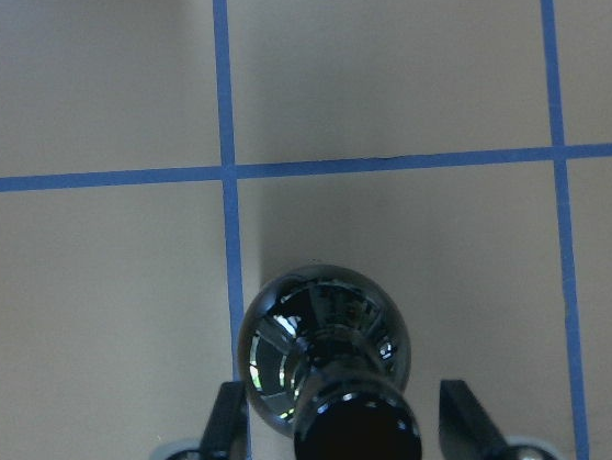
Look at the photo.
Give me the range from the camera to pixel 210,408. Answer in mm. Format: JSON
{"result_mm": 355}

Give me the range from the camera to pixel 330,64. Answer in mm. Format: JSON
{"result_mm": 363}

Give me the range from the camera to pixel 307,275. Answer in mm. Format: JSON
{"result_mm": 228}

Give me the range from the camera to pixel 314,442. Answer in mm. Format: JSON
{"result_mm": 121}

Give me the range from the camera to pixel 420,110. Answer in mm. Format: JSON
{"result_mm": 367}

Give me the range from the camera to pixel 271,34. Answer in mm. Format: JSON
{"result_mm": 361}

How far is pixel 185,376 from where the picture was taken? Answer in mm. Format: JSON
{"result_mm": 354}

